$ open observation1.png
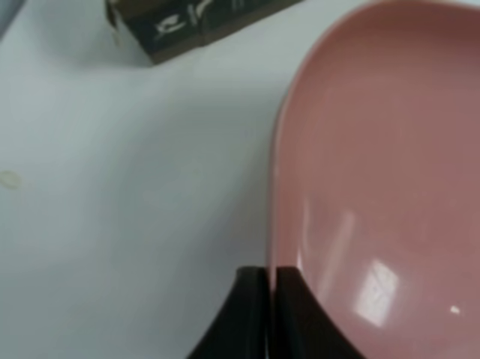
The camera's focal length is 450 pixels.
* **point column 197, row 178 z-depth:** 0.194 m
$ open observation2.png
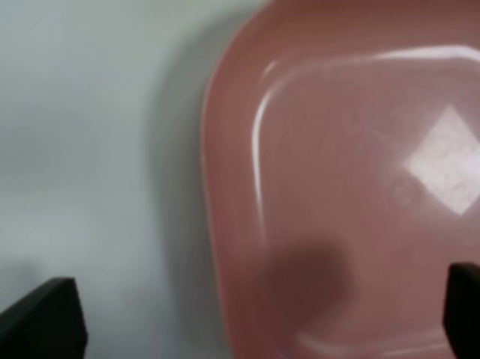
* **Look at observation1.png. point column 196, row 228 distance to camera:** 0.192 m
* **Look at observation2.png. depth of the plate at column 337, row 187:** 0.155 m
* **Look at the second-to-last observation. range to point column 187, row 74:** 0.196 m
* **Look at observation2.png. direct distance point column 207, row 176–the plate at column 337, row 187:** 0.044 m
